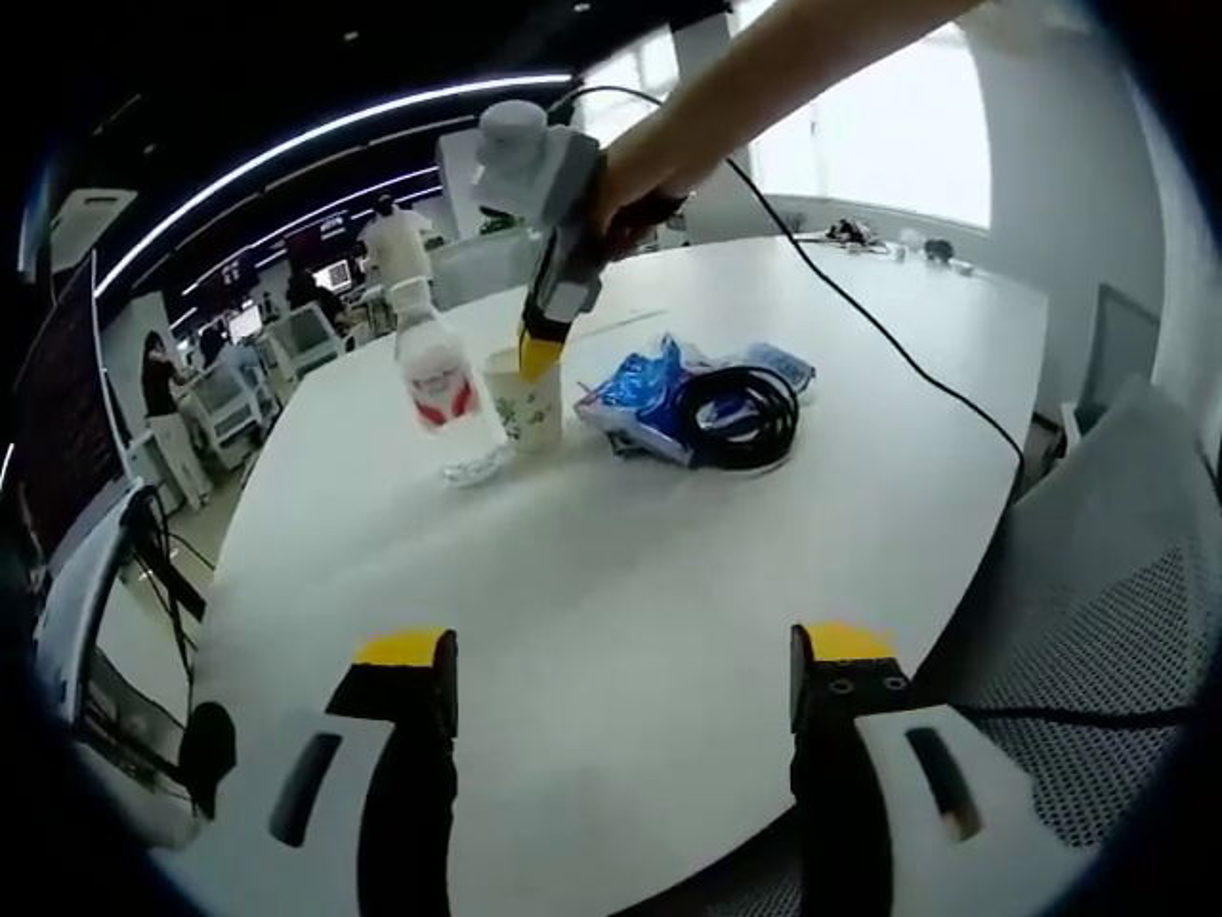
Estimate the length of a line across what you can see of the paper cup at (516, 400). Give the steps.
Real size ≈ 5.9 cm
Endpoints: (492, 403), (561, 397)
Apparent size = √((561 - 492)² + (403 - 397)²) = 69 px
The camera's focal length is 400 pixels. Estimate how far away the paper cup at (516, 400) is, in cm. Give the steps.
Distance = focal length · real size / apparent size = 400 · 5.9 / 69 = 34.2 cm
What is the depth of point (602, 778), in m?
0.14
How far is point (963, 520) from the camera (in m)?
0.21
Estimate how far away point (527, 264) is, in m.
1.59
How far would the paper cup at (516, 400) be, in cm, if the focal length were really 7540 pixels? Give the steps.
Distance = focal length · real size / apparent size = 7540 · 5.9 / 69 = 644.7 cm
